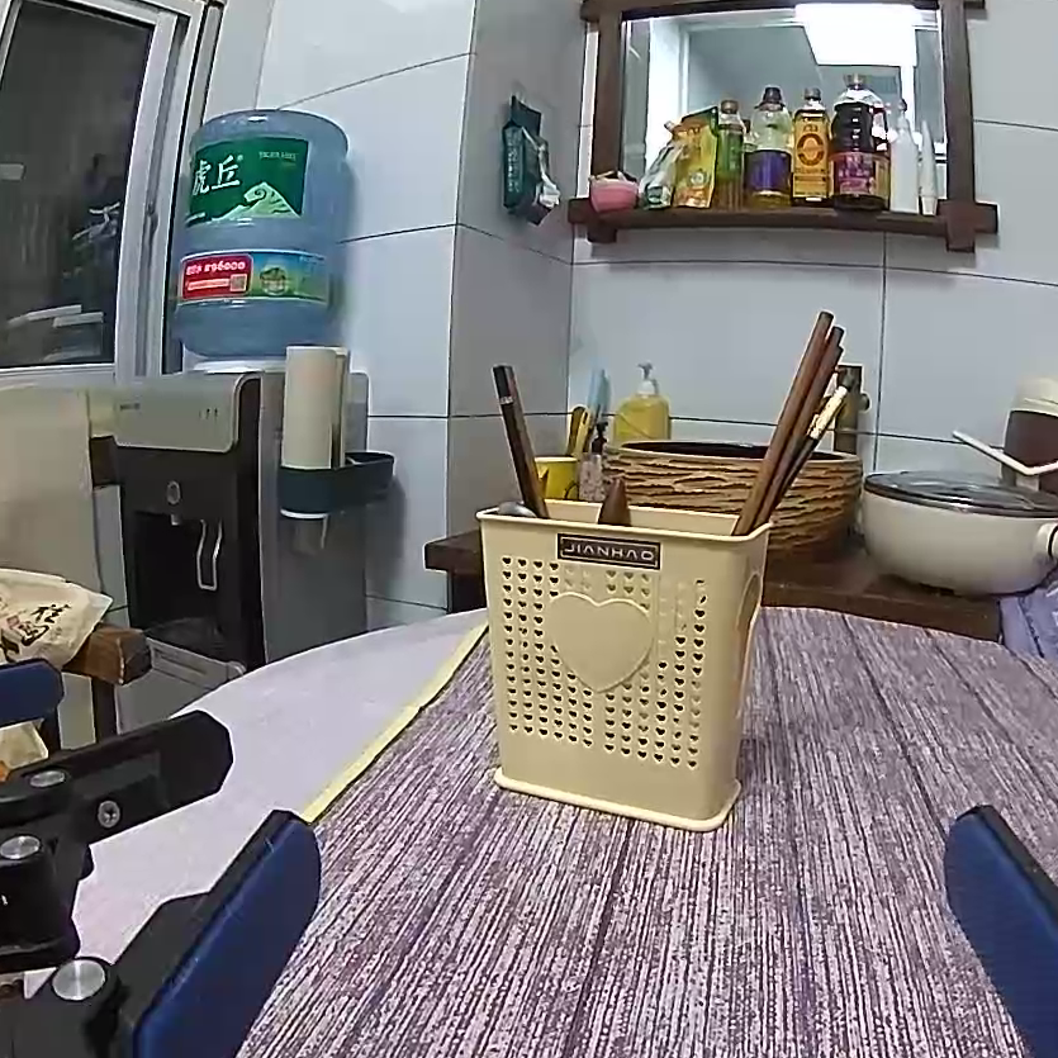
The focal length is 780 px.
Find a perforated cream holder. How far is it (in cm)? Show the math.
Location: (617, 630)
Opposite edges: (492, 646), (745, 676)
Apparent span = √((745 − 492)² + (676 − 646)²) = 255 px
Real span ≈ 13.4 cm
Depth = focal length × real span ÷ apparent span = 780 × 13.4 ÷ 255 = 41.0 cm
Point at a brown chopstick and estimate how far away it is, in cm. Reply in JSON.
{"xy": [793, 418], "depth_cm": 39.2}
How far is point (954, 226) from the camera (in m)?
1.126
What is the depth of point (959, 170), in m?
1.117
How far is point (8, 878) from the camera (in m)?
0.086
